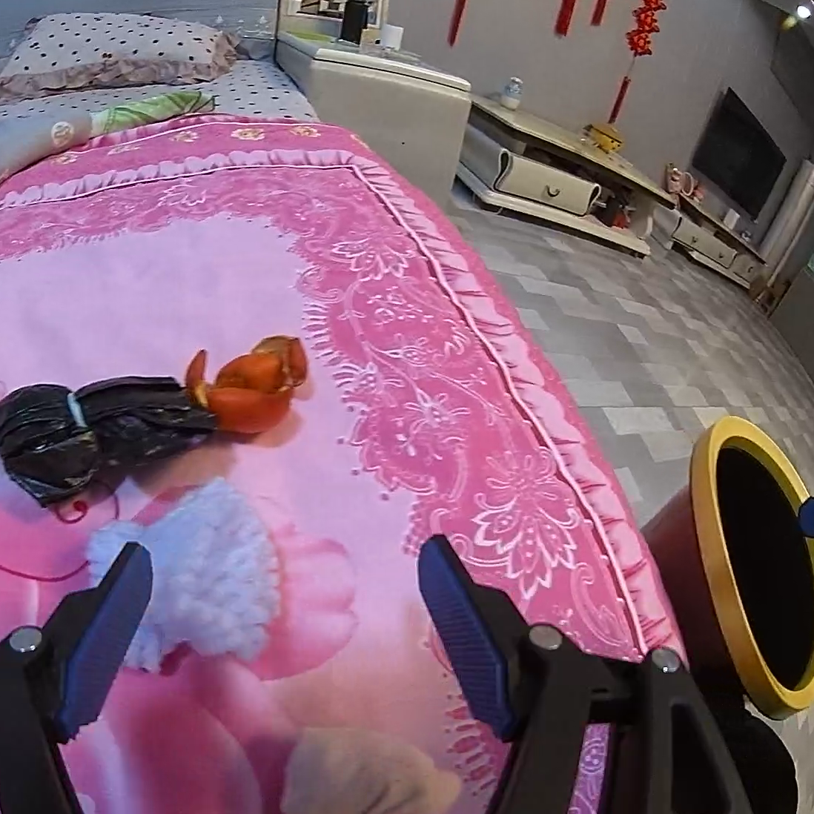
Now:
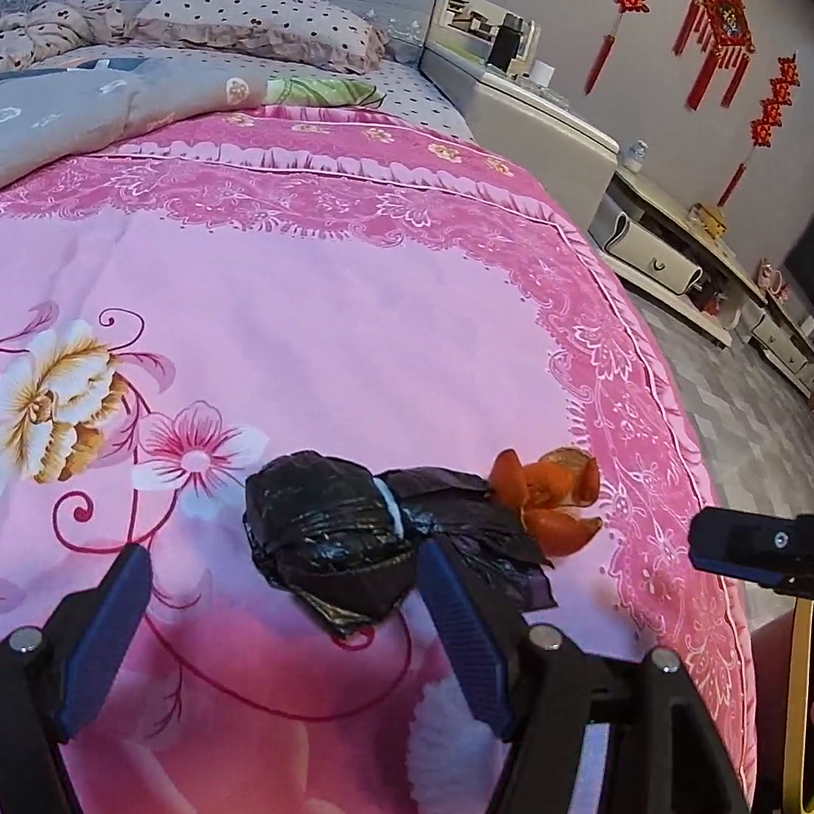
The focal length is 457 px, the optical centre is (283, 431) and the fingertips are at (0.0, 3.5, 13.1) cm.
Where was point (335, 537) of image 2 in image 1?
[22, 430]
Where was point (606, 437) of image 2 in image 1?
[353, 326]
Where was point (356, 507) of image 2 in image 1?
[36, 408]
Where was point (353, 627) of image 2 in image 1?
[59, 501]
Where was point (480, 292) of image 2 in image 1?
[233, 242]
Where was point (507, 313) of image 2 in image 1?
[258, 252]
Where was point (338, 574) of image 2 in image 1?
[26, 456]
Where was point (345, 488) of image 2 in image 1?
[30, 399]
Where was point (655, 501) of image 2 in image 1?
[420, 371]
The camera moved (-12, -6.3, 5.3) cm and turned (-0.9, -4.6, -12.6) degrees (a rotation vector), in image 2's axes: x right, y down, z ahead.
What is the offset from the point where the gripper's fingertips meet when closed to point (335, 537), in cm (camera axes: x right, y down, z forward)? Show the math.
In image 1: (22, 430)
Lens distortion: too large to triangulate
Depth ≈ 14.9 cm
Right of the camera = (x - centre x) * depth / focal length = (335 - 283) * 14.9 / 457 = 1.7 cm
Down from the camera = (y - centre y) * depth / focal length = (537 - 431) * 14.9 / 457 = 3.5 cm
From the fingertips = (right, down, depth) - fingertips = (1.7, 3.5, 14.9) - (0.0, 3.5, 13.1) = (1.7, 0.0, 1.8) cm
Between the fingers? no
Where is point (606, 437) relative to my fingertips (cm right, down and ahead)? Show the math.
In image 1: (353, 326)
Lens distortion: too large to triangulate
Depth ≈ 23.6 cm
Right of the camera ≈ 20.4 cm
Down from the camera ≈ 0.4 cm
From the fingertips = (right, down, depth) - fingertips = (20.4, 0.4, 23.6) - (0.0, 3.5, 13.1) = (20.4, -3.1, 10.5) cm
Between the fingers? no
